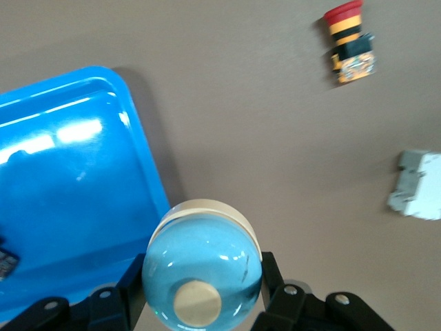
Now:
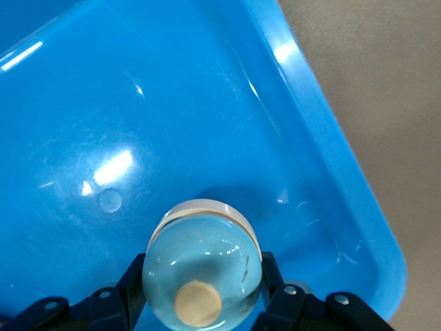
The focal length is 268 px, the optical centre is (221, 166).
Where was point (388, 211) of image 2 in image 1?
hidden
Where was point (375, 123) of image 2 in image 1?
[195, 188]
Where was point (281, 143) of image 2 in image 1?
[148, 188]
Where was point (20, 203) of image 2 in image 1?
[11, 189]
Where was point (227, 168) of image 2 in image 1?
[121, 194]
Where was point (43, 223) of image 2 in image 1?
[22, 202]
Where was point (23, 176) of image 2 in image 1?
[15, 176]
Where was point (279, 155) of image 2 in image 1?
[146, 193]
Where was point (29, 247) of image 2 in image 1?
[11, 212]
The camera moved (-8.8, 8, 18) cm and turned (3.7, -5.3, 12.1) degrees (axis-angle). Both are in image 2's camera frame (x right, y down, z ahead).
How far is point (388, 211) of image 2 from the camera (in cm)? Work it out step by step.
Match in image 1: hidden, so can't triangulate
Estimated depth ≈ 16.9 cm
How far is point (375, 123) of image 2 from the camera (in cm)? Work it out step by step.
Match in image 1: (195, 188)
Lens distortion: small
Corrected for the turn = (195, 188) rotated by (-3.7, 5.3, -12.1) degrees = (227, 208)
Parallax in x = 227 - 375 = -148 px
Pixels from centre = 227 - 221 = 6 px
Depth = (focal length · move right - pixels from centre · move ahead) / parallax = (268 · (-8.8) - 6 · 18) / (-148) = (-2358.4 - 108) / (-148) = -2466.4 / (-148) = 16.7 cm
